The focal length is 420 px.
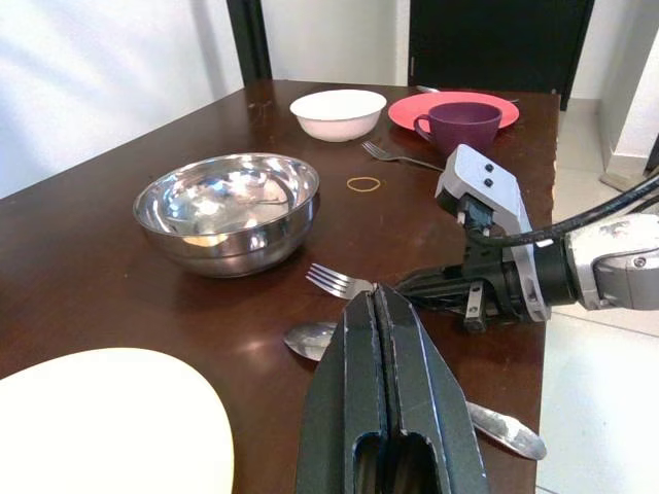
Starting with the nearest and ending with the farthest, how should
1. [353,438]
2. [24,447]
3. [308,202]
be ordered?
[353,438]
[24,447]
[308,202]

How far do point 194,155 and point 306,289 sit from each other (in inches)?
14.43

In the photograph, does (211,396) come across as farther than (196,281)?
No

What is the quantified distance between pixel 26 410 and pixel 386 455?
29.2 cm

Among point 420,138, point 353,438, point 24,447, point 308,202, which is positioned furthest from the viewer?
point 420,138

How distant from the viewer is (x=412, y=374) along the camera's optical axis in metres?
0.074

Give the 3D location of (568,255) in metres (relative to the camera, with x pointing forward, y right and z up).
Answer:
(0.264, 0.150, -0.007)

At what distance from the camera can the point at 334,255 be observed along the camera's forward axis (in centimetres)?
39.3

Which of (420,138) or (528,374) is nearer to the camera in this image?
(528,374)

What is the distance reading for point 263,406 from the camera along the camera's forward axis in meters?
0.266

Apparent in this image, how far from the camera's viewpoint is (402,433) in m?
0.065

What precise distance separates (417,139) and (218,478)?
524mm

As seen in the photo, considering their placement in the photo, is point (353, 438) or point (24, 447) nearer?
point (353, 438)

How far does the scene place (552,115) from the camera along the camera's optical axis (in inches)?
25.91

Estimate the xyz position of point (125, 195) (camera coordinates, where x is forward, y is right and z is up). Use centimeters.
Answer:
(52.6, -26.5, 6.3)

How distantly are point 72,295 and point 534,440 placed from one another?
14.95 inches

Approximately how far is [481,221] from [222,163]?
280mm

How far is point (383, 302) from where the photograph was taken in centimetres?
9.3

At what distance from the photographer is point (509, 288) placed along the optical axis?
275mm

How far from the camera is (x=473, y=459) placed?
2.47 inches

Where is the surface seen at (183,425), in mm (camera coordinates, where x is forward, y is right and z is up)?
(248, -90, -109)

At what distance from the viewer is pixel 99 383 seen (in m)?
0.276

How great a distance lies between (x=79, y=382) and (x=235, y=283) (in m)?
0.137
